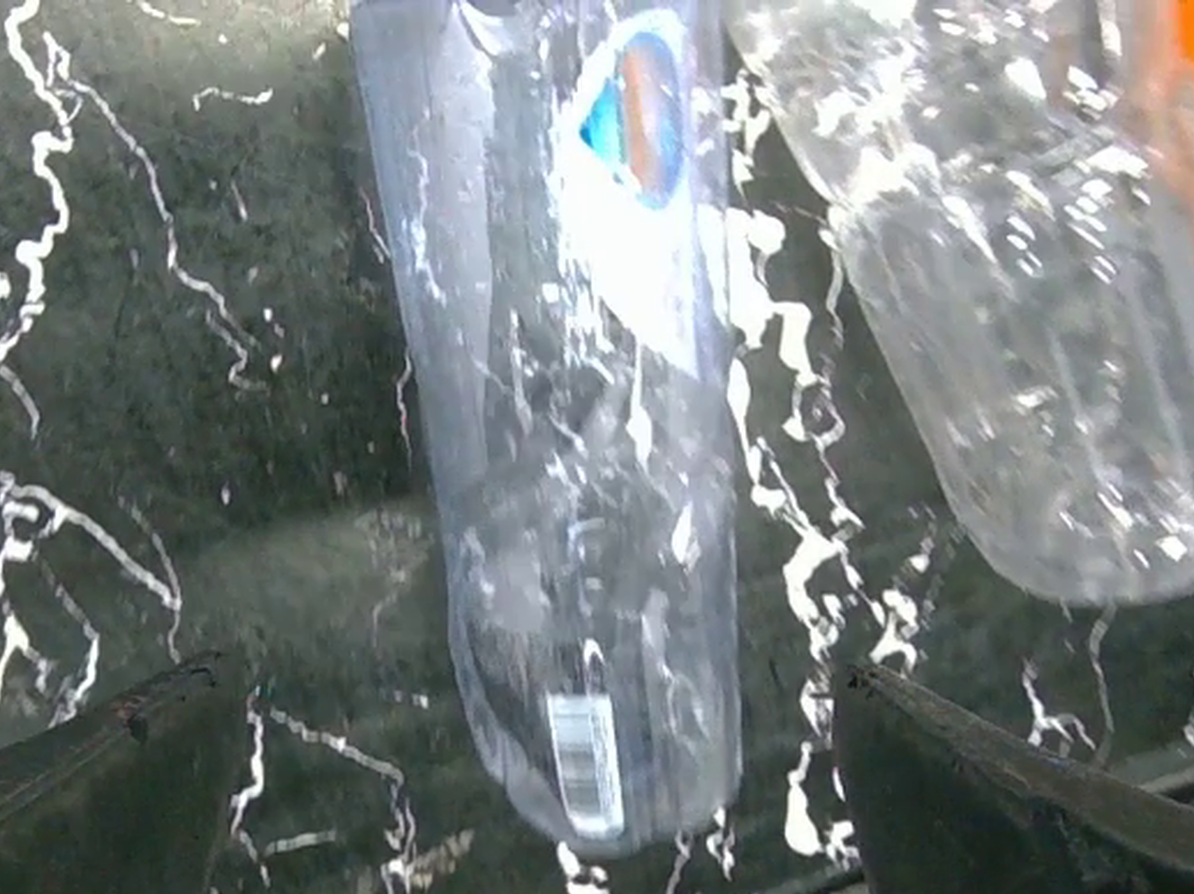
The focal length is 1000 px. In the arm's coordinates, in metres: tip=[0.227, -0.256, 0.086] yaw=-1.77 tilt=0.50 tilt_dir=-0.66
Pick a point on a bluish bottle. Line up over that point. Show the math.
Bluish bottle: at (585, 465)
Spot straight below the gripper: (498, 601)
Offset right in the picture ≈ 0.013 m
Offset up in the picture ≈ 0.024 m
Picture right, in the arm's axes = (cos(yaw), sin(yaw)) = (cos(-1.77), sin(-1.77)) = (-0.198, -0.980)
Picture up, in the arm's axes = (-sin(yaw), cos(yaw)) = (0.980, -0.198)
Move = offset right · picture right + offset up · picture up = 0.013 · (-0.198, -0.980) + 0.024 · (0.980, -0.198) = (0.021, -0.017) m
New position = tip + move = (0.227, -0.256) + (0.021, -0.017) = (0.248, -0.273) m
Distance to move = √(0.021² + (-0.017)²) = 0.027 m
Lined up before moving (within 0.02 m)? 0.027 ≥ 0.02, so no
